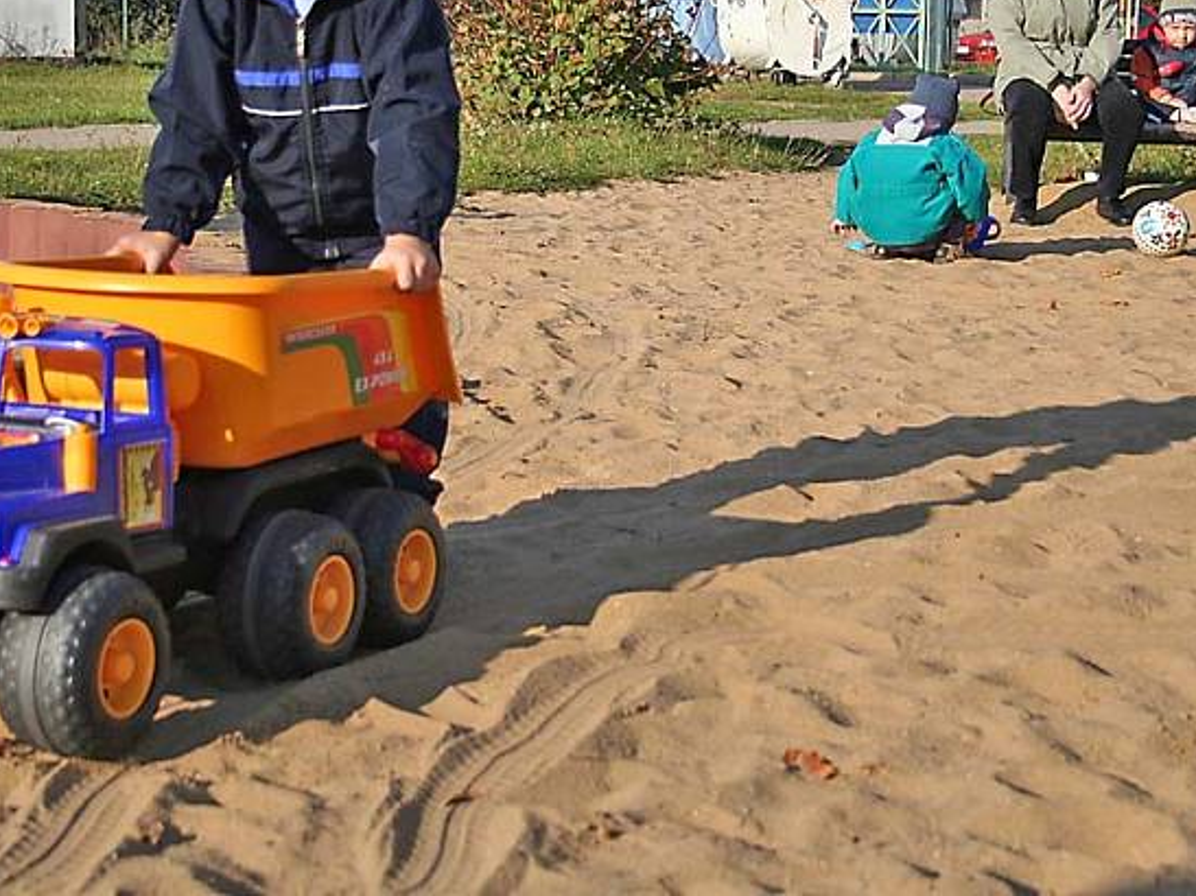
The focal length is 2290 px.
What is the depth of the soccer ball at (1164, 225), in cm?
989.1
